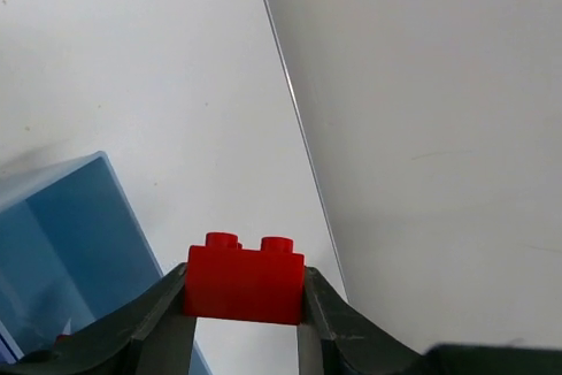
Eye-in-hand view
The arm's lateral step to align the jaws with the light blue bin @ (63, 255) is 0.100 meters left.
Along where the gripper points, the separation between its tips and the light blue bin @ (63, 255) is 0.058 meters.
